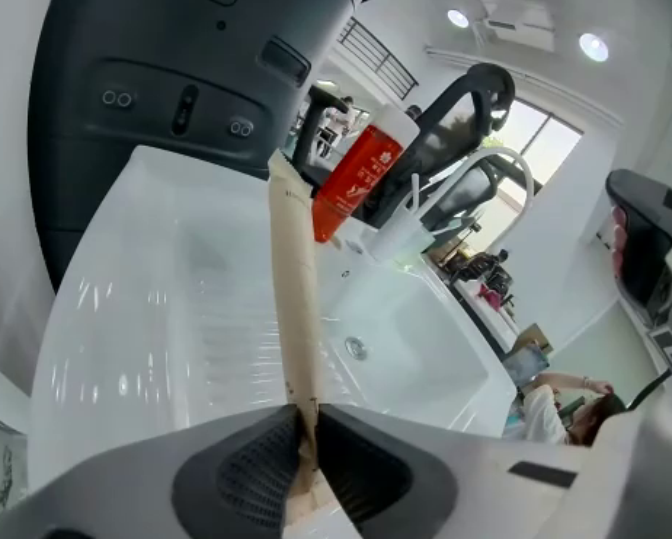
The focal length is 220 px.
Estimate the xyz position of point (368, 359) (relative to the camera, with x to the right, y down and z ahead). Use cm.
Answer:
(7.6, 19.6, 46.4)

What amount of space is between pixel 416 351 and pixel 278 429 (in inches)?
20.00

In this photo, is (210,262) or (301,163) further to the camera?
(301,163)

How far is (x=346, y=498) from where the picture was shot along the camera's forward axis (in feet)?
0.228

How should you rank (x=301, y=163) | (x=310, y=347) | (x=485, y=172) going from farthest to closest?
1. (x=485, y=172)
2. (x=301, y=163)
3. (x=310, y=347)

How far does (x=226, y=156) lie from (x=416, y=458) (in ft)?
1.724

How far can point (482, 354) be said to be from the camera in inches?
17.70

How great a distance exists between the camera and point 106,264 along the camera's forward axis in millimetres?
104

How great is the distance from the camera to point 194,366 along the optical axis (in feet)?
0.388

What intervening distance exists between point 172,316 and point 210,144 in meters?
0.389

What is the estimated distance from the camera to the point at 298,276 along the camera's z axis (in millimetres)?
106

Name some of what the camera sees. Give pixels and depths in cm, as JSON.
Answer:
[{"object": "red bottle", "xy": [357, 176], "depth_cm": 28.7}, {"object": "tube", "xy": [293, 278], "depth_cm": 10.5}]

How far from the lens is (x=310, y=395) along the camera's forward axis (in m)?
0.095

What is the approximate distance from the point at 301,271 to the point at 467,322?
55.3 centimetres

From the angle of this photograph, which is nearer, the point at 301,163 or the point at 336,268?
the point at 336,268

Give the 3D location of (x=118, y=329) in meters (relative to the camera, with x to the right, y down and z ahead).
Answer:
(-0.126, 0.031, 0.089)

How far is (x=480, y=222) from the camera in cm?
416.7

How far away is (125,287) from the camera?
0.108m
